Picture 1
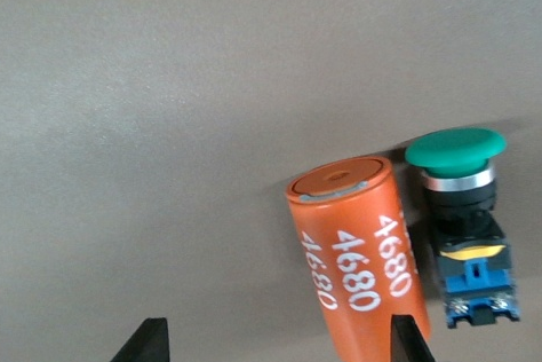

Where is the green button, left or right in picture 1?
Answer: right
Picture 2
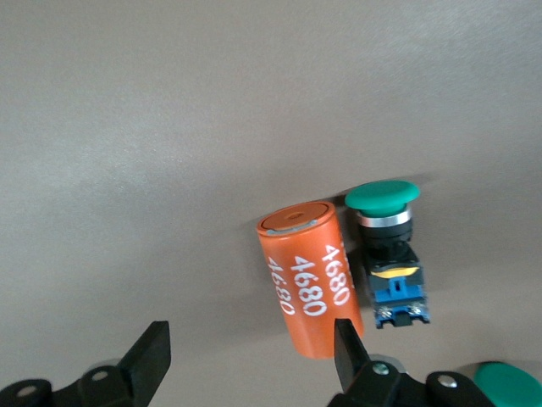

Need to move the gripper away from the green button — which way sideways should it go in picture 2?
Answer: left
